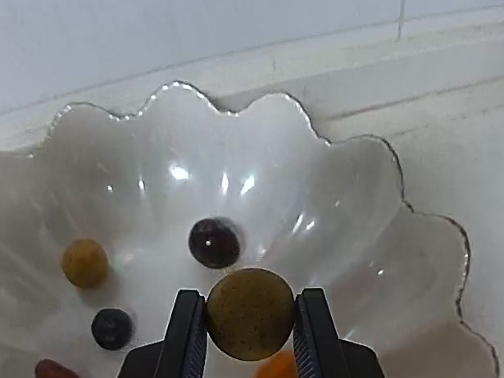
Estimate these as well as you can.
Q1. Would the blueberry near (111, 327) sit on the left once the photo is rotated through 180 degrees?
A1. No

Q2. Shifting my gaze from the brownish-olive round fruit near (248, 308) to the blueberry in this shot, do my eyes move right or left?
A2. Left

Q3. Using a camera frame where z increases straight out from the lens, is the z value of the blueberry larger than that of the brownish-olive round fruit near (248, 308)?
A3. Yes

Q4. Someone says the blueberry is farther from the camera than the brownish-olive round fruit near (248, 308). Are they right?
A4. Yes

